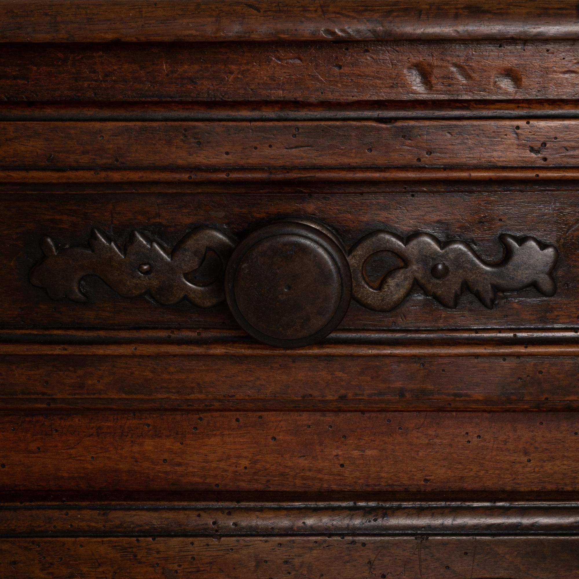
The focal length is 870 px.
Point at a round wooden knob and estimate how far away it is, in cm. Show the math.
Pixel: (289, 283)
Edges: (248, 332), (330, 231)
Size in the image = √((330 - 248)² + (332 - 231)²) = 130 px
Physical size ≈ 4.0 cm
Distance from the camera = focal length × physical size / size in the image = 870 × 4.0 / 130 = 26.8 cm
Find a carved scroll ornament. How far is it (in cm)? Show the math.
Pixel: (382, 294)
Edges: (34, 269), (549, 269)
Size in the image = 549 - 34 = 515 px
Physical size ≈ 16.2 cm
Distance from the camera = focal length × physical size / size in the image = 870 × 16.2 / 515 = 27.4 cm
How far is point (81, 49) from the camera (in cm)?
26.7
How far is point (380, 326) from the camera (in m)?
0.281
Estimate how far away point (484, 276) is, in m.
0.273
